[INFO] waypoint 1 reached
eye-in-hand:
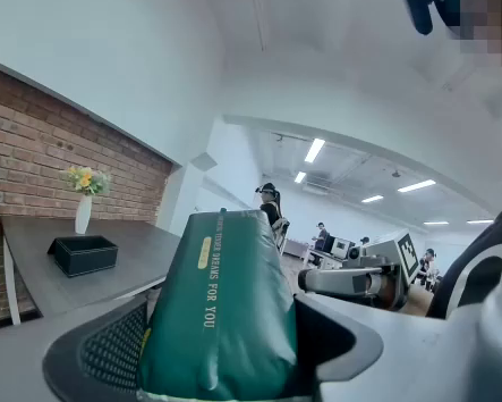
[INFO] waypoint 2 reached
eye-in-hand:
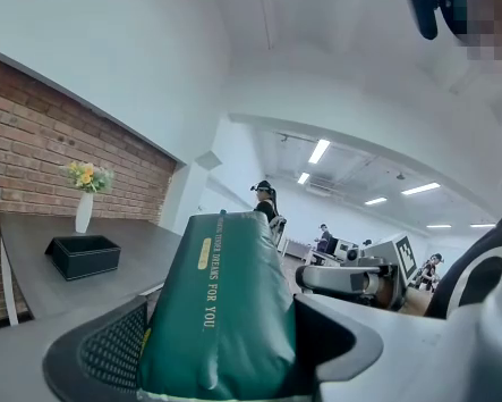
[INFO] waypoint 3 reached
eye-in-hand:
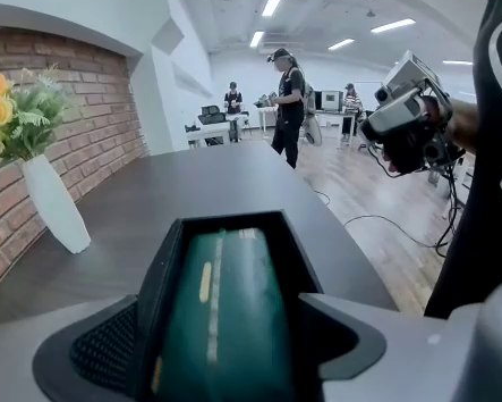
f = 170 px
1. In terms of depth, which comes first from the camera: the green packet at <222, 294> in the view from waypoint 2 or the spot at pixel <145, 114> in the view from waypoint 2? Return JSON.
{"estimate": "green packet at <222, 294> in the view from waypoint 2"}
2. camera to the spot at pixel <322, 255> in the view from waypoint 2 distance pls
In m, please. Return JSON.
{"estimate_m": 3.657}
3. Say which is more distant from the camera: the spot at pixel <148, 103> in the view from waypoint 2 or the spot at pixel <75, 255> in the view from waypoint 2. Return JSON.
{"estimate": "spot at pixel <148, 103> in the view from waypoint 2"}
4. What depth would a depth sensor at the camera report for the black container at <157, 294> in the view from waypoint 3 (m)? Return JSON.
{"estimate_m": 0.101}
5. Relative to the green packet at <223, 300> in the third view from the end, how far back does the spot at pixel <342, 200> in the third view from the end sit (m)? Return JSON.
{"estimate_m": 5.210}
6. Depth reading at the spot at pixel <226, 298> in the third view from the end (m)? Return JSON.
{"estimate_m": 0.089}
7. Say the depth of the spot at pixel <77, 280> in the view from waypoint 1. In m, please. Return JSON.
{"estimate_m": 0.306}
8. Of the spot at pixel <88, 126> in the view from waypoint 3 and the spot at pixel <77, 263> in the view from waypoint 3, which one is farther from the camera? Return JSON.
{"estimate": "spot at pixel <88, 126> in the view from waypoint 3"}
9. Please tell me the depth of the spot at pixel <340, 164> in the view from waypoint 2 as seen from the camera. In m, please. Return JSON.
{"estimate_m": 3.957}
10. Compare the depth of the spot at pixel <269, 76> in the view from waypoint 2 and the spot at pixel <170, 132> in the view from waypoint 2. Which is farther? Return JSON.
{"estimate": "spot at pixel <269, 76> in the view from waypoint 2"}
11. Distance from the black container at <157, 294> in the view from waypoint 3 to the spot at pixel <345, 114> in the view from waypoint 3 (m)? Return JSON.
{"estimate_m": 4.147}
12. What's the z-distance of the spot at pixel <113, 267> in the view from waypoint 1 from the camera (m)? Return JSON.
{"estimate_m": 0.474}
